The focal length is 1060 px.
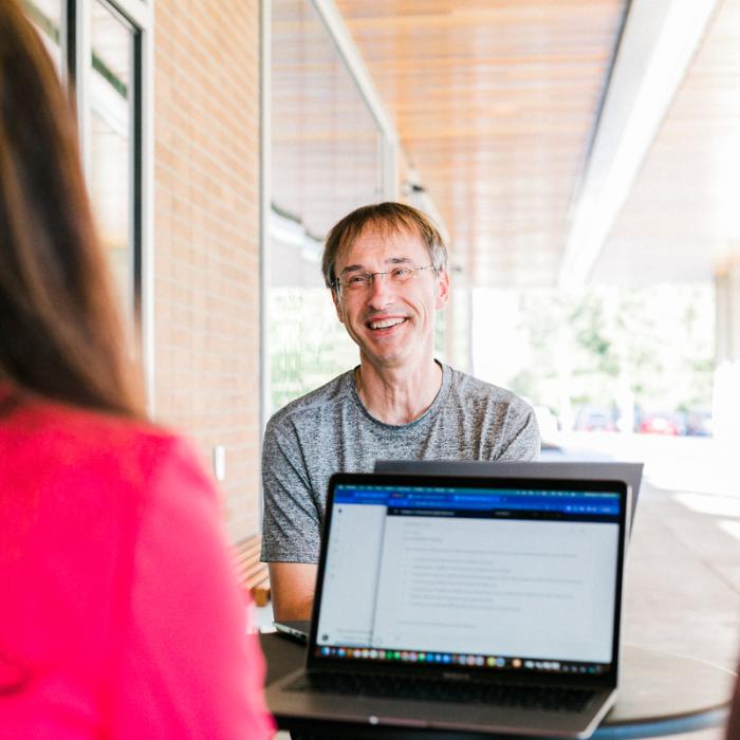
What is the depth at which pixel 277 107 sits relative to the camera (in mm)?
6141

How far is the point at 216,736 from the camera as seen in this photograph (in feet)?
2.74

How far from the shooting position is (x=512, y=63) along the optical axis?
7.82 metres

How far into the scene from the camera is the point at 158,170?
3.88 m

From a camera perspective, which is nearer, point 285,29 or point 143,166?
point 143,166

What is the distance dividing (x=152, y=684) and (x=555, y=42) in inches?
282

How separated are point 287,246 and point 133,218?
2.26 meters

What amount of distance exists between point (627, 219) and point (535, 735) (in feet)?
45.1

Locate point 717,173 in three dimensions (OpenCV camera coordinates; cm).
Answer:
(381, -215, 1165)

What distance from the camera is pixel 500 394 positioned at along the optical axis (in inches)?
106

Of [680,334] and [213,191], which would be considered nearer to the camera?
[213,191]

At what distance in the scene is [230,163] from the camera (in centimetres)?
482

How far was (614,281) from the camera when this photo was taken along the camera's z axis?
25250 mm

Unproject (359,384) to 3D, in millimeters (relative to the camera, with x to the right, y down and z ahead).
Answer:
(-25, 36, 2695)

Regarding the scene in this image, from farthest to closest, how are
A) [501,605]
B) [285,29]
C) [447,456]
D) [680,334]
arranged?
1. [680,334]
2. [285,29]
3. [447,456]
4. [501,605]

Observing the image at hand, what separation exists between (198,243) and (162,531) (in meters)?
3.64

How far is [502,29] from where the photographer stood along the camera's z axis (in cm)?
708

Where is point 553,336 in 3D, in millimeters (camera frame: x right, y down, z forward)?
(8361, -1518, 48438)

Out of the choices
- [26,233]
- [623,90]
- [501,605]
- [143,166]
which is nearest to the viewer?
[26,233]

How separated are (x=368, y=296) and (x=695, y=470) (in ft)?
53.9

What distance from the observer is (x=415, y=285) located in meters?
2.71

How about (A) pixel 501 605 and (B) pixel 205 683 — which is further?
(A) pixel 501 605

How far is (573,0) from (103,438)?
6.41 meters
